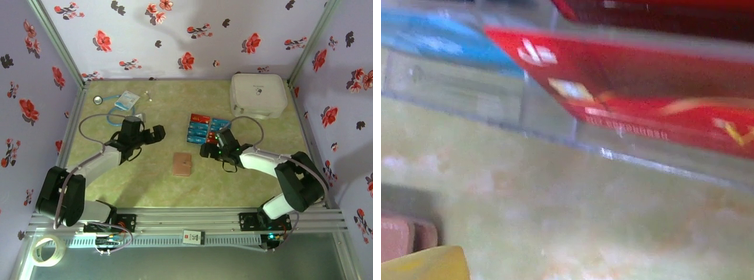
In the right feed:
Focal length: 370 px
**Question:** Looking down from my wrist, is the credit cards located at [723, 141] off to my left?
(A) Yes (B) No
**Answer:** (B) No

